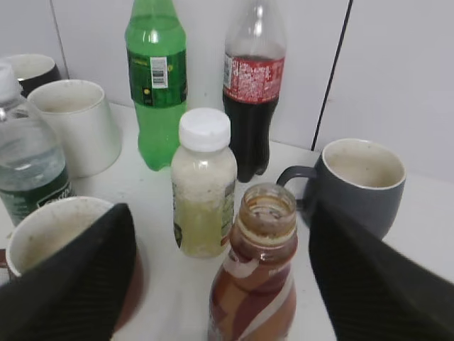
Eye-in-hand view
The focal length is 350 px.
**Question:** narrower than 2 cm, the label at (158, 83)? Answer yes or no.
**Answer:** No.

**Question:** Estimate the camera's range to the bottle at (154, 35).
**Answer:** 33.0 cm, roughly.

